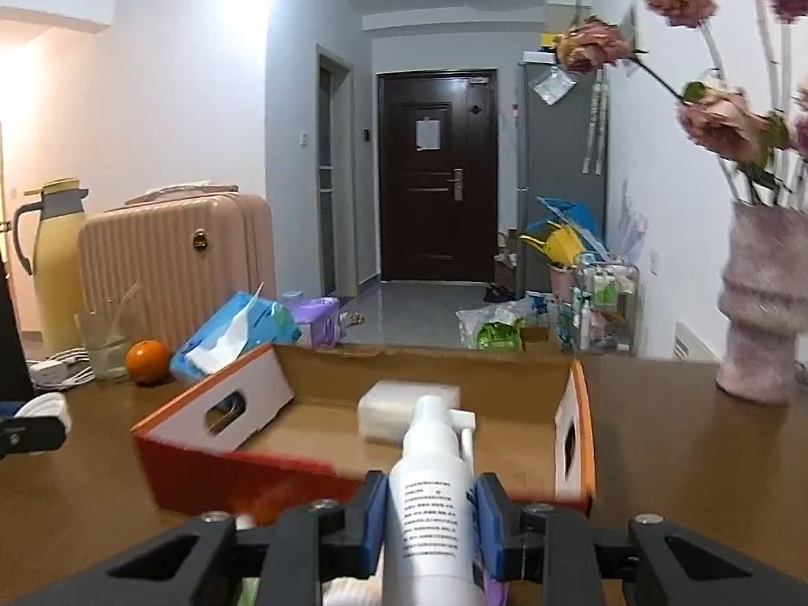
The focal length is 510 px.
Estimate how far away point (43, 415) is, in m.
0.186
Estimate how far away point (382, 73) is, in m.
4.308
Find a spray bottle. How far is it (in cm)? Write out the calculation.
Pixel: (431, 527)
Opposite edges: (388, 508), (473, 508)
Size in pixels = 473 − 388 = 85 px
Real size ≈ 2.1 cm
Depth = focal length × real size / size in pixels = 510 × 2.1 / 85 = 12.6 cm
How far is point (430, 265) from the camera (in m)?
4.906
